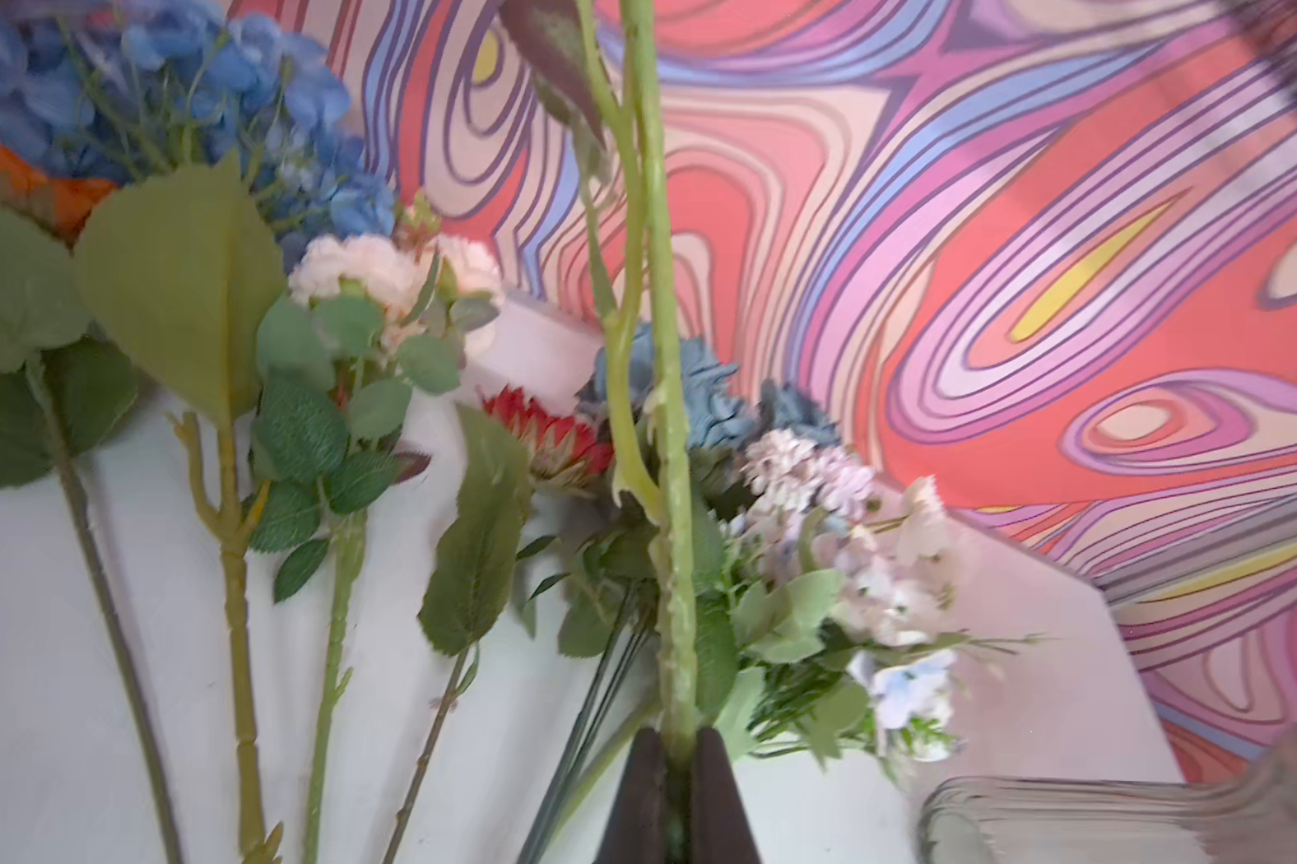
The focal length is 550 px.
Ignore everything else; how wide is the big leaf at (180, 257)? 8.9 centimetres.
